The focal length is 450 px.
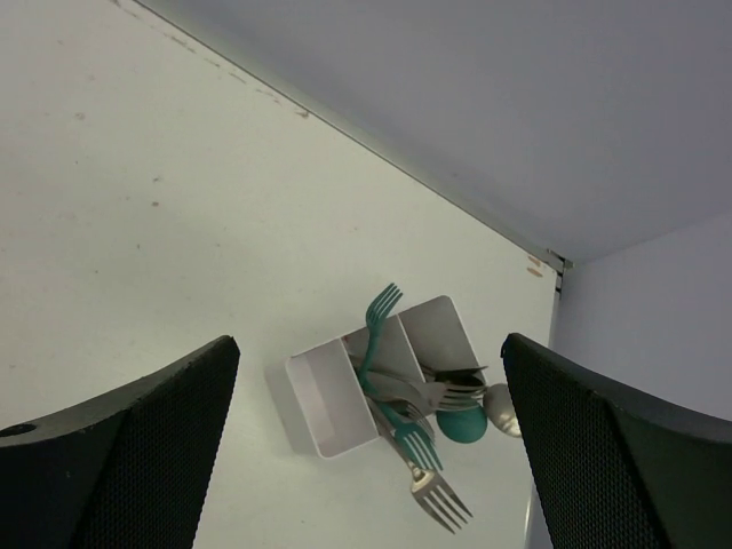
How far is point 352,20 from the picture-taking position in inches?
18.92

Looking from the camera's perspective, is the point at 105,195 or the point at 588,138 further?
the point at 588,138

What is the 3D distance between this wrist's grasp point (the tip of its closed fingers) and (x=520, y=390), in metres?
0.050

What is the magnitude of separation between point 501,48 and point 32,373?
523 mm

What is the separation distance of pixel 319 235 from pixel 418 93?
0.209 meters

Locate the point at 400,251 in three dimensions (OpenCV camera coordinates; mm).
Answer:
(32, -38, 569)

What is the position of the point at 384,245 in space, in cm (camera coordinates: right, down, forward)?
(1.2, -4.5, 56.0)

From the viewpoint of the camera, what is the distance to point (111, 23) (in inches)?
18.55

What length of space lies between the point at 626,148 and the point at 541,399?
0.512m

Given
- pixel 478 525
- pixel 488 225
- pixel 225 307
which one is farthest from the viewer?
pixel 488 225

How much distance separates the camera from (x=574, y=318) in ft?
2.283

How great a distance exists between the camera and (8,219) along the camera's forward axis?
0.378m

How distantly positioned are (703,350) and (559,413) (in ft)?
1.733

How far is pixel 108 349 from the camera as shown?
38.6cm

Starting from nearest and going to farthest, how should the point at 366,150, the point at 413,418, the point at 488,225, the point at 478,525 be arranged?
the point at 413,418
the point at 478,525
the point at 366,150
the point at 488,225

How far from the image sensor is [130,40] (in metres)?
0.477

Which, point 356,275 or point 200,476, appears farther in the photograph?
point 356,275

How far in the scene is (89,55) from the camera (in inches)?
17.74

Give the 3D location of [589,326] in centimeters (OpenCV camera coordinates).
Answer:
(31.8, 6.7, 66.4)

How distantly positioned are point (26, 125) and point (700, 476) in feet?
1.730

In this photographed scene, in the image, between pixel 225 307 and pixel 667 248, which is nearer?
pixel 225 307

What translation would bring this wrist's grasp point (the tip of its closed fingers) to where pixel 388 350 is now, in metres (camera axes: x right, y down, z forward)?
(0.014, 0.046, 0.271)

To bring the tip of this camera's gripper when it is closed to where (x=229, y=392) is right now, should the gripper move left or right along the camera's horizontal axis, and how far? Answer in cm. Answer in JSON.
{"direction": "left", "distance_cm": 4.4}

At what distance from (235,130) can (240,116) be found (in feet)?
0.073

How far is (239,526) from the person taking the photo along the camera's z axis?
0.395 meters

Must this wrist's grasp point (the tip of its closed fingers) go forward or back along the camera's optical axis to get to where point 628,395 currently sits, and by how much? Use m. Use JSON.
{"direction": "back", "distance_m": 0.058}

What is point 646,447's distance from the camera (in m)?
0.072
